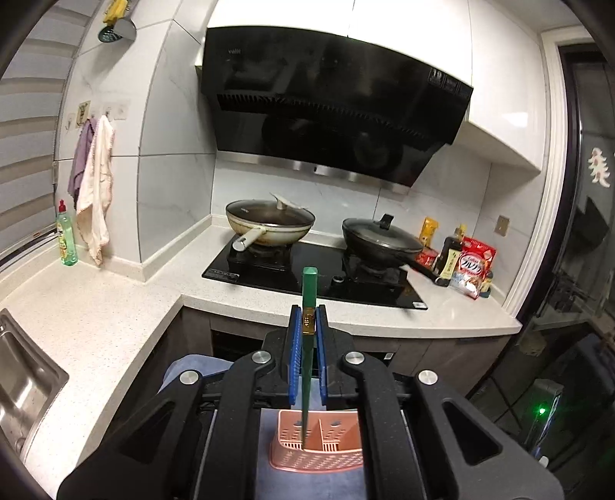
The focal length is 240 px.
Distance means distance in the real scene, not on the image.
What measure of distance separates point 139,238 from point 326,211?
0.807 metres

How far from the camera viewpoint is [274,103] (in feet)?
2.340

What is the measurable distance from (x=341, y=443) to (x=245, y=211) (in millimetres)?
696

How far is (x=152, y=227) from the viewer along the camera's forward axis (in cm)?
58.7

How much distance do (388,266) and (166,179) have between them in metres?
0.800

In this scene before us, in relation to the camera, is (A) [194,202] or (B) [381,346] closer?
(B) [381,346]

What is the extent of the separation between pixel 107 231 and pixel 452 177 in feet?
4.797

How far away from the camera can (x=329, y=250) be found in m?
1.059

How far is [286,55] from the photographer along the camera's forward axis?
20.68 inches

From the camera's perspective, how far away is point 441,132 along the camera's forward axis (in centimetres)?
64.1

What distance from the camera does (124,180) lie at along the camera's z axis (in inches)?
18.21

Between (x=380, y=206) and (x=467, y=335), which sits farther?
(x=380, y=206)

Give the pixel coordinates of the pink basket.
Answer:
(315,458)

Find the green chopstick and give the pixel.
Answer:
(308, 346)

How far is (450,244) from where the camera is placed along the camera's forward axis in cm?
86.9

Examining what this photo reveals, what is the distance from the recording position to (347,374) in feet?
0.230

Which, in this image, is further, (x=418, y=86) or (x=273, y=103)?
(x=273, y=103)

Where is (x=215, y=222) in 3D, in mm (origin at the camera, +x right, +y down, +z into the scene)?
(-456, -131, 1098)

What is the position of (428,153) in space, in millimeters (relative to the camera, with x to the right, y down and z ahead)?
(488, -389, 815)
